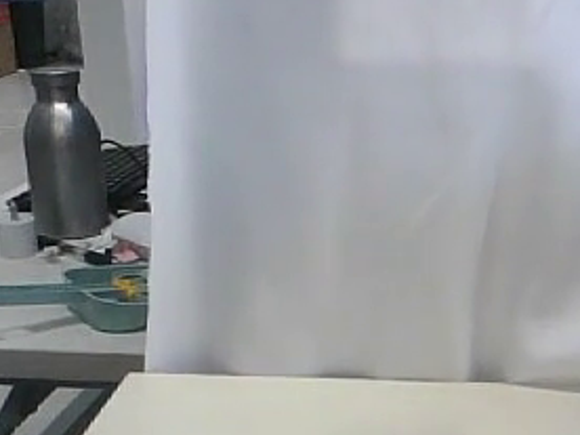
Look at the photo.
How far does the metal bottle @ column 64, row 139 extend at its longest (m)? 0.150 m.
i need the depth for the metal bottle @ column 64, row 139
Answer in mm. 883 mm.
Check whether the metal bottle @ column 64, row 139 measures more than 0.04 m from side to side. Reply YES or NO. YES.
